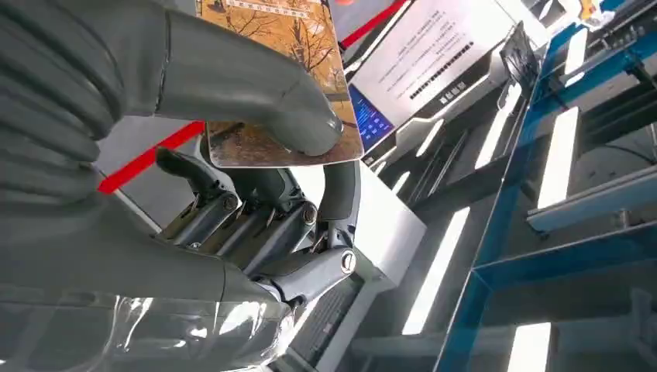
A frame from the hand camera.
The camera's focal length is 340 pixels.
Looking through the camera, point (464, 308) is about 218.3 centimeters away.
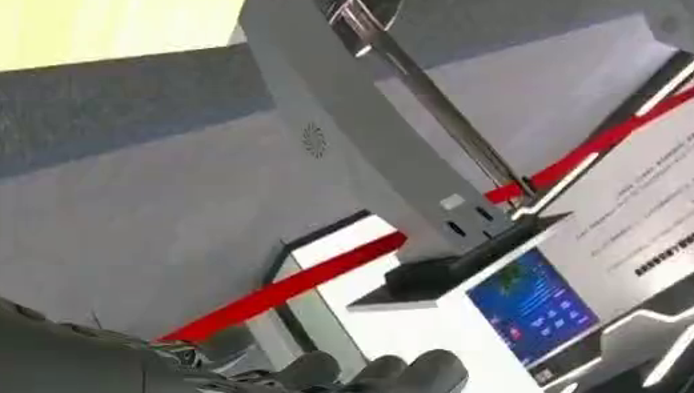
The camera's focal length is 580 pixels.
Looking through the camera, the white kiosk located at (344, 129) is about 139.4 centimeters away.
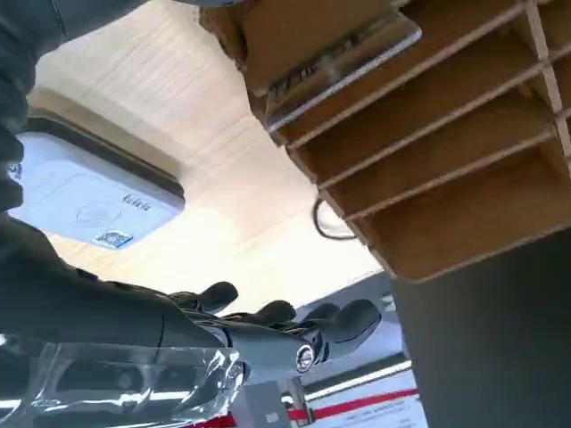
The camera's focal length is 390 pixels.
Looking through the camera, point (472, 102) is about 15.7 centimeters away.
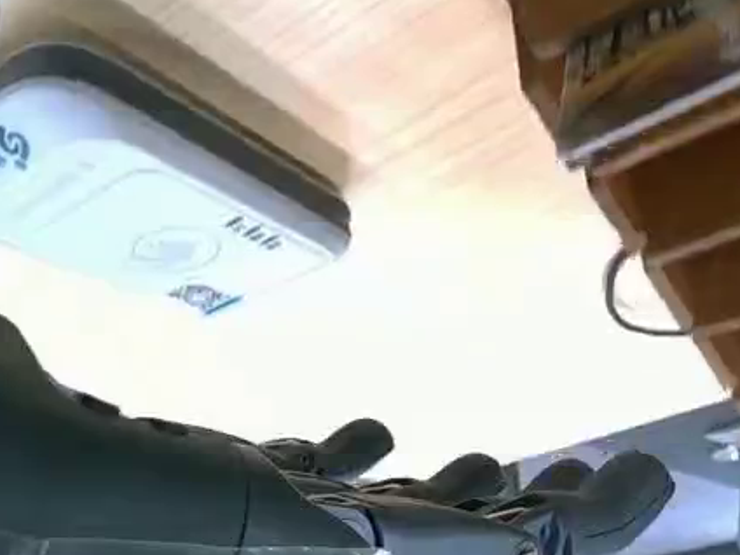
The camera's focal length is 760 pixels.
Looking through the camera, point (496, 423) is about 60.8 centimeters away.
